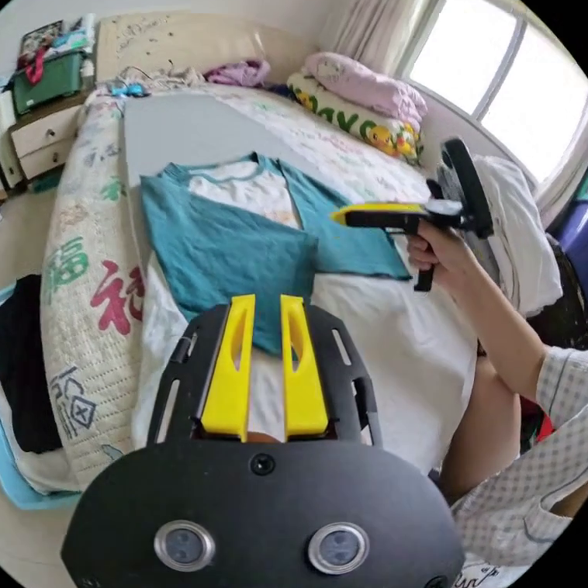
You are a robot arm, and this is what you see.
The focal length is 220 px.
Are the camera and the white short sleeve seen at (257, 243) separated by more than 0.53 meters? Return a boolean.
False

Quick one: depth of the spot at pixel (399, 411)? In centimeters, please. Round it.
Approximately 23 centimeters

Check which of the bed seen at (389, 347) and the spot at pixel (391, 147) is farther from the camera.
The spot at pixel (391, 147)

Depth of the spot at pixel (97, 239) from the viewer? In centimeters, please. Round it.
Approximately 22 centimeters

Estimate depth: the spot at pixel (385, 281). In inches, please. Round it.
Approximately 13 inches

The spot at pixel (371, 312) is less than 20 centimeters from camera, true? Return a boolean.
False

